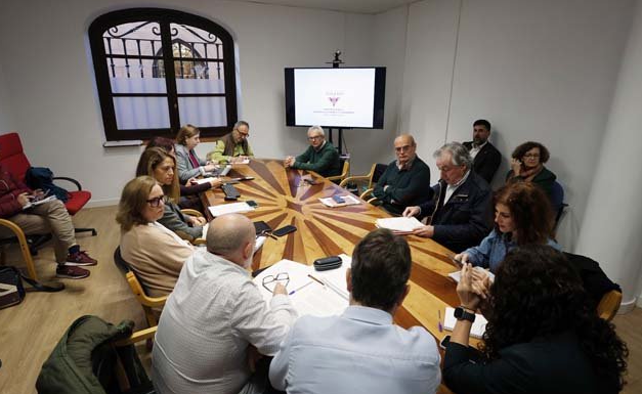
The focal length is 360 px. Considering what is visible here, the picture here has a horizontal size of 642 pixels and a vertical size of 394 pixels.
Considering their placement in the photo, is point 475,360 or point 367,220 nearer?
point 475,360

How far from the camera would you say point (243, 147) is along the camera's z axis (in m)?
4.97

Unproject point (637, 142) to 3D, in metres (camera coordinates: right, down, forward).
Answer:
(2.24, -0.38, 2.53)

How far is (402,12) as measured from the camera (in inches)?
219

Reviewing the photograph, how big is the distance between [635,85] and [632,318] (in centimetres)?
176

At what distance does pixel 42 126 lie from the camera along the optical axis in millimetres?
4653

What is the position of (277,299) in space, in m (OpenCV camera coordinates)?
(-0.16, 0.38, 1.36)

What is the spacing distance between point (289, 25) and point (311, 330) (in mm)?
5609

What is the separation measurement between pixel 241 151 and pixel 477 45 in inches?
128

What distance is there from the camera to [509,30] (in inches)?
155

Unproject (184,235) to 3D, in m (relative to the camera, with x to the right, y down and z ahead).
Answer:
(-0.92, 0.27, 2.48)

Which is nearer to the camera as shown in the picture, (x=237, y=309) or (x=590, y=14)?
(x=237, y=309)

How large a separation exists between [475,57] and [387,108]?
2.00 m

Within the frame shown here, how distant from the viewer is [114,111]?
5.11 m

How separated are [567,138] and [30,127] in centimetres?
607

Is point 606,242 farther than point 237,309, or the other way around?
point 606,242

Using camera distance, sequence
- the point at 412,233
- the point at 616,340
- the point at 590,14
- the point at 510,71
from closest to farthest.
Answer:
the point at 616,340
the point at 412,233
the point at 590,14
the point at 510,71

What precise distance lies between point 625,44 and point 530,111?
940 millimetres

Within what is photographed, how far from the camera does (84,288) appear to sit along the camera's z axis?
3.11m

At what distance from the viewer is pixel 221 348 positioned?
47.0 inches

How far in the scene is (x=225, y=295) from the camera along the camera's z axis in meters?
1.19

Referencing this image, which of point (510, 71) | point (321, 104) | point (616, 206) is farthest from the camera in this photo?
point (321, 104)

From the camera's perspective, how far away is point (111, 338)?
123cm
